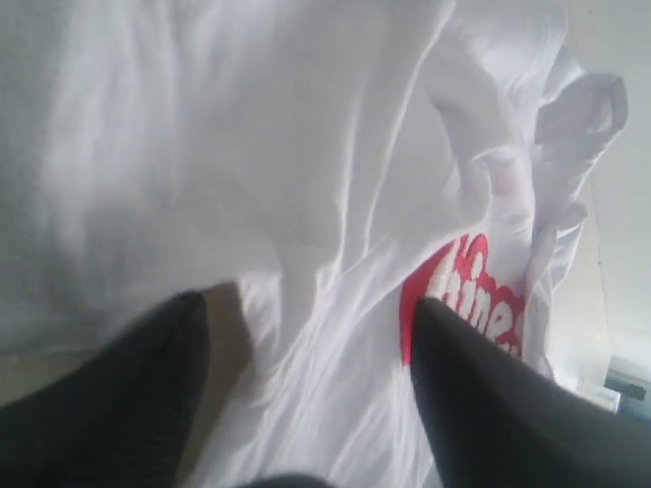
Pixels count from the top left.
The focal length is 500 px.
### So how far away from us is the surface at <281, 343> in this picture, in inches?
Its depth is about 5.9 inches.

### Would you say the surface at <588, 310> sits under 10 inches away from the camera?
no

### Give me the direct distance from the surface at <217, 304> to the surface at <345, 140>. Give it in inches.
Around 2.4 inches.

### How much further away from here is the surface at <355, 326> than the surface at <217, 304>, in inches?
Roughly 1.7 inches.

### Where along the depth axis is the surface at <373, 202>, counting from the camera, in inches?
Estimated at 6.3 inches.

